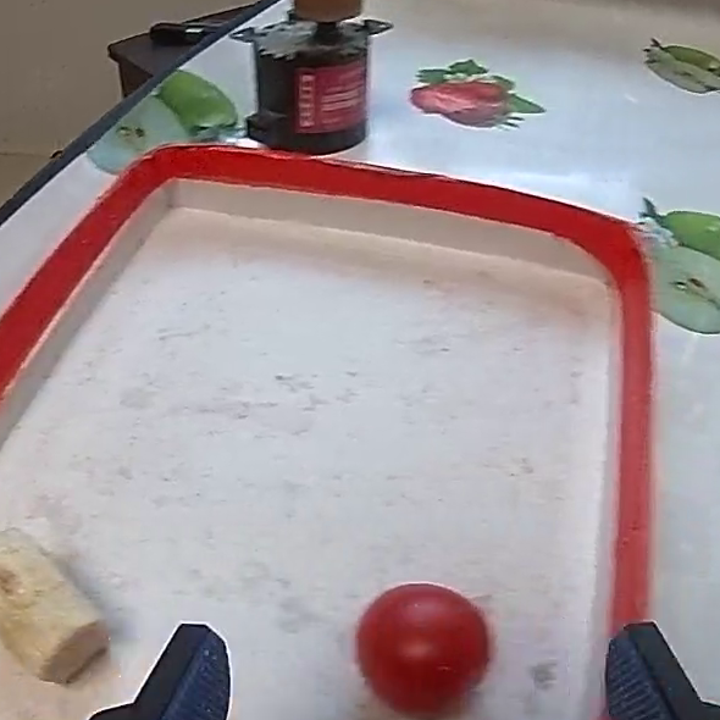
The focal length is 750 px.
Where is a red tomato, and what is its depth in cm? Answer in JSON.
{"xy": [422, 636], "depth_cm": 16.9}
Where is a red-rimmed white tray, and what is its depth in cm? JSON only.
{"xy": [280, 388], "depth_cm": 24.8}
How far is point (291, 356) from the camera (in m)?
0.257
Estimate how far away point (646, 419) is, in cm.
21.6
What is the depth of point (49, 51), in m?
1.474
